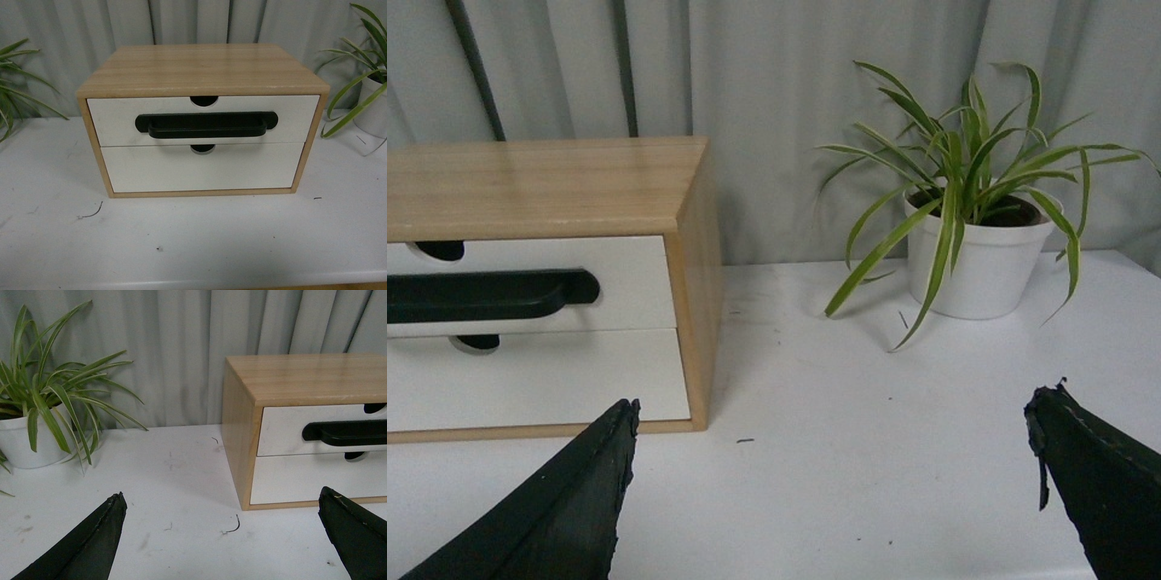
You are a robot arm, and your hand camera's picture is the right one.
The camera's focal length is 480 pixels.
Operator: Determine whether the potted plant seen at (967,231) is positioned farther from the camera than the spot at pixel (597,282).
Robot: yes
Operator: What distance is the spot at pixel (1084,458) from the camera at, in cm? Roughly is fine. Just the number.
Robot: 8
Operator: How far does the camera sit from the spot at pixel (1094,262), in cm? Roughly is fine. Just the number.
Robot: 71
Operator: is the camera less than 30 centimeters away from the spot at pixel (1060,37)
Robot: no
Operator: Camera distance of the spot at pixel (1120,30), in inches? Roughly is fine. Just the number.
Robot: 21
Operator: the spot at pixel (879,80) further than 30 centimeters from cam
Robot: yes
